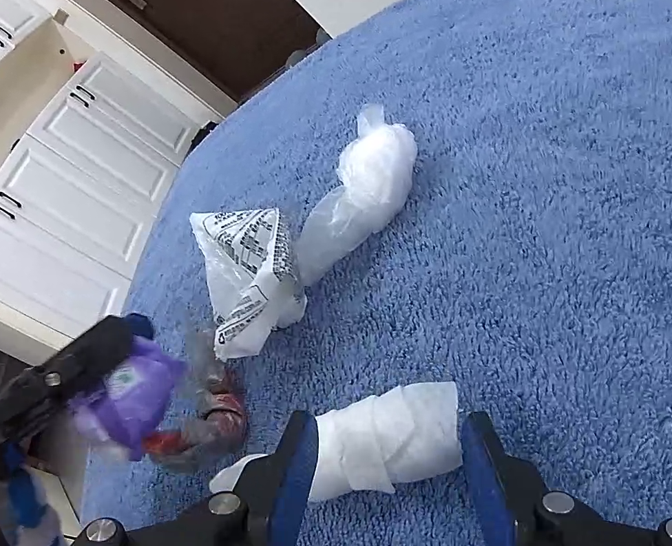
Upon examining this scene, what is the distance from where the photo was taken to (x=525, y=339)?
0.125 meters

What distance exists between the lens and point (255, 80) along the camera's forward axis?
2.324 m

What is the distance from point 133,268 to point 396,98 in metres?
1.859

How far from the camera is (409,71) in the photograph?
26.1cm

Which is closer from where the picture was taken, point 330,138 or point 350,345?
point 350,345

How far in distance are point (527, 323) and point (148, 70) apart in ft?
8.172

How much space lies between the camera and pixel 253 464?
0.298 feet

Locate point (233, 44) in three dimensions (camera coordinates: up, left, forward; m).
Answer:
(1.299, 0.611, 2.109)

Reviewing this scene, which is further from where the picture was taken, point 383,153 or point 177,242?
point 177,242

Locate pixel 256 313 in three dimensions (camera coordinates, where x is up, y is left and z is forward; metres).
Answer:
(-0.016, 0.033, 0.173)

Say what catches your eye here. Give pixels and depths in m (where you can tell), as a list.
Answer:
- blue rug (636,181): 0.120 m
- printed white bag (250,277)

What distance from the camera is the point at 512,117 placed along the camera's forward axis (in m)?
0.174

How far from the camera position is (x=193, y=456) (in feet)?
0.612

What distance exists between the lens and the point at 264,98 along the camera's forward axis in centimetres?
43.7

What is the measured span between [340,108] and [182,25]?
91.31 inches

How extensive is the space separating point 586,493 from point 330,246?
0.460 ft

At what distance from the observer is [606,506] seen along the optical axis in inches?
3.25

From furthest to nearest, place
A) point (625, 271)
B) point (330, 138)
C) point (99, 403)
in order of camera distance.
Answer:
point (330, 138)
point (99, 403)
point (625, 271)
